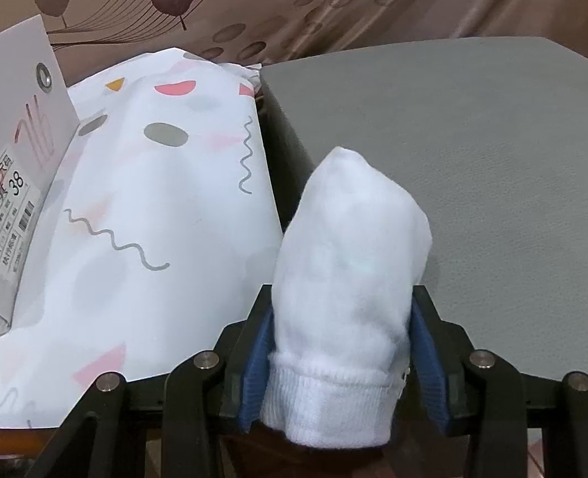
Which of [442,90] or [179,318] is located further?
[442,90]

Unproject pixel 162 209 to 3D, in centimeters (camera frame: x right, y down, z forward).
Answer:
(-6.5, -1.3, 15.9)

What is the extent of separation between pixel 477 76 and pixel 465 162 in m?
0.16

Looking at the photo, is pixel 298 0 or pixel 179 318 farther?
pixel 298 0

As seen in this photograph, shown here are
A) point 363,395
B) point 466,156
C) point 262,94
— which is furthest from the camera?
point 262,94

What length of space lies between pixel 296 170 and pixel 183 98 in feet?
0.38

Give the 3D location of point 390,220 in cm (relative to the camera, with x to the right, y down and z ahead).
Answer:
(2.9, -0.5, 10.0)

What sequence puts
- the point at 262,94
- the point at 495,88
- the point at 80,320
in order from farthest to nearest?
the point at 262,94 → the point at 495,88 → the point at 80,320

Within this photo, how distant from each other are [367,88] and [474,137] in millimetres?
113

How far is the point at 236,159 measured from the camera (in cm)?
21.2

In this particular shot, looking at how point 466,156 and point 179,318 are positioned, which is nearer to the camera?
point 179,318

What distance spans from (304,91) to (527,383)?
0.943ft

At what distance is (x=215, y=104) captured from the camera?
0.26m

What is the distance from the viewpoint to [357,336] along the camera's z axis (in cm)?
9.2

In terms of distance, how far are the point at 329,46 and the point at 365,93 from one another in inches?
5.85

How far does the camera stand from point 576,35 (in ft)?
1.25

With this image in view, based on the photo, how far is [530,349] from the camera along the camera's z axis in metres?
0.11

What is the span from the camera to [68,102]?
9.52 inches

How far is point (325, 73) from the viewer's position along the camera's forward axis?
1.035 ft

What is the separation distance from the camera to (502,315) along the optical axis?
126mm

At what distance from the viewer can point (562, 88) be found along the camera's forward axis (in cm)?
25.0

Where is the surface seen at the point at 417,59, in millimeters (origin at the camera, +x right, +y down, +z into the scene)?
(131, -195, 319)

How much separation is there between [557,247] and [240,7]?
0.41m
